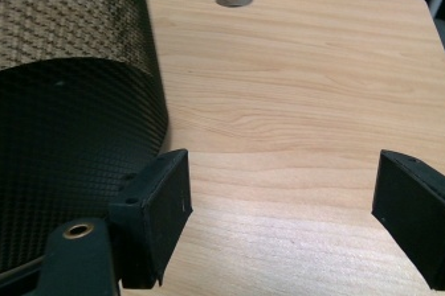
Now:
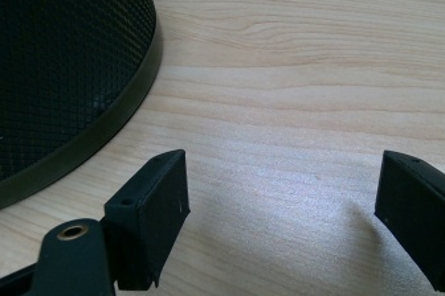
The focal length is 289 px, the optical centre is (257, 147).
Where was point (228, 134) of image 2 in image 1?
[224, 208]
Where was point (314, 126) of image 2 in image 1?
[290, 201]
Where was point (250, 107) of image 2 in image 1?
[241, 186]
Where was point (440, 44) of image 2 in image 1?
[383, 133]
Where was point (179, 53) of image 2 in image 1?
[184, 140]
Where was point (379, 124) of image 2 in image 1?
[338, 199]
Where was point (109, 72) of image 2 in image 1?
[136, 163]
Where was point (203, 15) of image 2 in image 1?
[202, 108]
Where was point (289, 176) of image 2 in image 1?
[271, 241]
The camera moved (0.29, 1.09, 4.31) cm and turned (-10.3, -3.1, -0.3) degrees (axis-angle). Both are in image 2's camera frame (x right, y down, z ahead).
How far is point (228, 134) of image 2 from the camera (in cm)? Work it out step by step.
Match in image 1: (224, 208)
Lens distortion: small
Without the rotation = (224, 208) rotated by (10.3, 3.1, 0.3) degrees = (240, 155)
Shift in y = 155 - 134 = 21 px
Pixels from centre = 155 - 147 = 8 px
Depth = (focal length * move down - pixels from centre * move ahead) / shift = (289 * 1.09 - 8 * 4.31) / 21 = (315.01 - 34.48) / 21 = 280.53 / 21 = 13.4 cm
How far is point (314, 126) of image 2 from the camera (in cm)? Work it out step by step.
Match in image 1: (290, 201)
Lens distortion: small
Without the rotation = (290, 201) rotated by (10.3, 3.1, 0.3) degrees = (305, 149)
Shift in y = 149 - 126 = 23 px
Pixels from centre = 149 - 147 = 2 px
Depth = (focal length * move down - pixels from centre * move ahead) / shift = (289 * 1.09 - 2 * 4.31) / 23 = (315.01 - 8.62) / 23 = 306.39 / 23 = 13.3 cm
